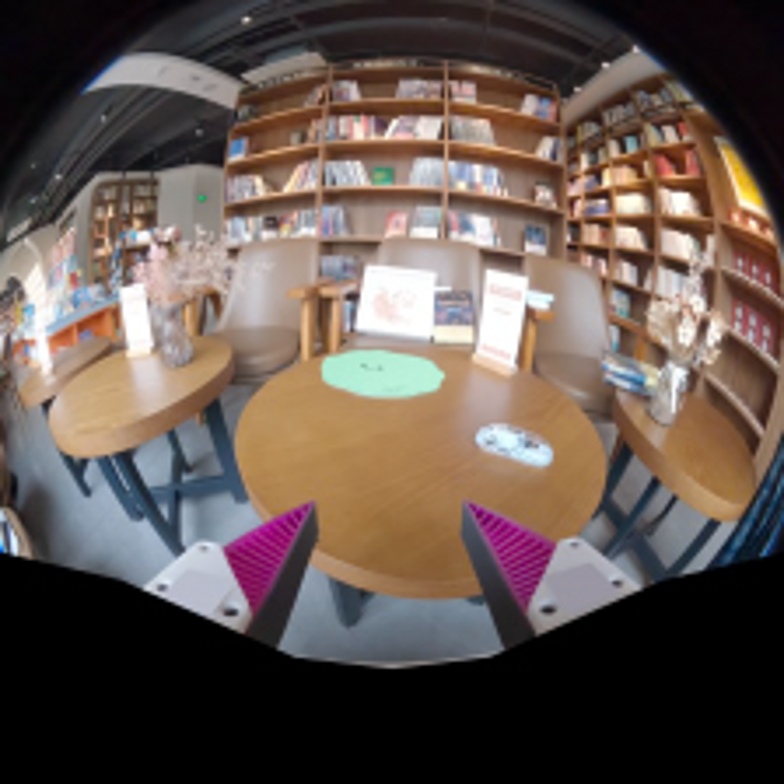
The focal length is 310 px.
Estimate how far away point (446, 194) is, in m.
1.743
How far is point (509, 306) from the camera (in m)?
0.612
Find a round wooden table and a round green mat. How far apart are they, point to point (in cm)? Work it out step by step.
Round wooden table: pixel (351, 474), depth ≈ 36.3 cm
Round green mat: pixel (383, 372), depth ≈ 62.4 cm
Difference across the image ≈ 14.2 cm
Depth difference = 62.4 − 36.3 = 26.1 cm
Straight-line distance = √(difference across the image² + depth difference²) = √(14.2² + 26.1²) = 29.7 cm
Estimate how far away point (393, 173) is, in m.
1.899
